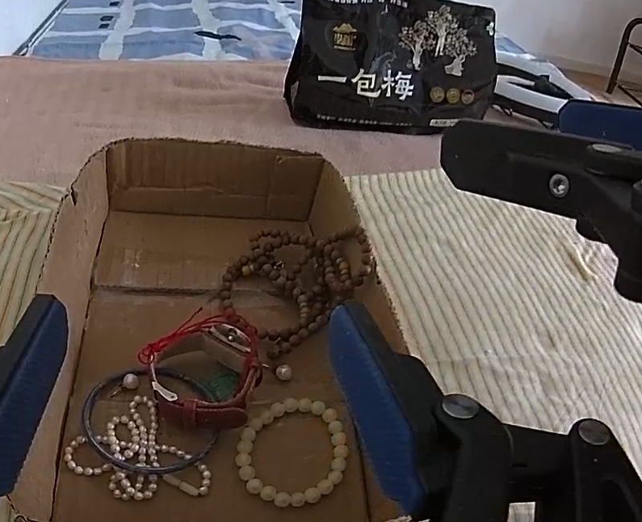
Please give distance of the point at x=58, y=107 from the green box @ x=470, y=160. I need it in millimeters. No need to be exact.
I can't tell, because I don't see any green box.
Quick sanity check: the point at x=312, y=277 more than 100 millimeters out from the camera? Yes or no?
yes
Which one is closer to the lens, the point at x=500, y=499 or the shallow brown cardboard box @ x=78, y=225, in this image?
the point at x=500, y=499
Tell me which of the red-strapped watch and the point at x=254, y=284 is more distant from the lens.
the point at x=254, y=284
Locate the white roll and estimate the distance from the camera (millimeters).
I don't see any white roll in this image.
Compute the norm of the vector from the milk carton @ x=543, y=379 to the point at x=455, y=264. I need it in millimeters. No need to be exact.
I can't spot any milk carton.
